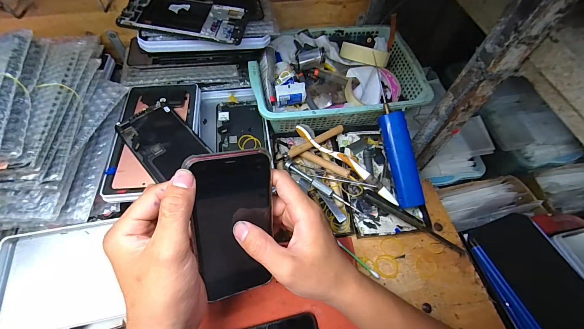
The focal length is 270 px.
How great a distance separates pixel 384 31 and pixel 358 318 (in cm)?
45.5

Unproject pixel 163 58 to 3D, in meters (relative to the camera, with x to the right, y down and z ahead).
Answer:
(-0.188, -0.155, 0.395)

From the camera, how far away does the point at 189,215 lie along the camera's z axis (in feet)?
0.664

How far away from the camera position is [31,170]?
0.823 feet

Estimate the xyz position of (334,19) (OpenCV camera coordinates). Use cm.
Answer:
(7.2, -24.9, 46.4)

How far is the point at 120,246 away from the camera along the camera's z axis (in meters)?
0.201

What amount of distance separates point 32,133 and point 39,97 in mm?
47

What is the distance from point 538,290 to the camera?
1.243ft

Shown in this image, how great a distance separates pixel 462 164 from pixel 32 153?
65.4 cm

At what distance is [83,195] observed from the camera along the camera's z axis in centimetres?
30.5

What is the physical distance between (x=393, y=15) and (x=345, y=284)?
44.0 cm

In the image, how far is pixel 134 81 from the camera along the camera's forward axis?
1.280 feet

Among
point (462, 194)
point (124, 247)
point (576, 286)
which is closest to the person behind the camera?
point (124, 247)

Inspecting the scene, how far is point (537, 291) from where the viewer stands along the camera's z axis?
1.249 ft

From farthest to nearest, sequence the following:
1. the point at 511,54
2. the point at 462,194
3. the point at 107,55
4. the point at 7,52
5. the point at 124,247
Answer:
1. the point at 462,194
2. the point at 107,55
3. the point at 7,52
4. the point at 511,54
5. the point at 124,247

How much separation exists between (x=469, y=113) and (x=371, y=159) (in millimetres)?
143

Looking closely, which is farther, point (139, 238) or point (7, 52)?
point (7, 52)

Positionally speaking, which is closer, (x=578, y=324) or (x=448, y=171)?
(x=578, y=324)

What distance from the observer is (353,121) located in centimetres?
42.9

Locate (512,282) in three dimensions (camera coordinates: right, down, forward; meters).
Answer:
(0.343, 0.183, 0.419)

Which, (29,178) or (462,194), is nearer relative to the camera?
(29,178)

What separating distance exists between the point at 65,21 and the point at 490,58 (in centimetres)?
54.6

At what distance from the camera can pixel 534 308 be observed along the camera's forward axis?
1.276 ft
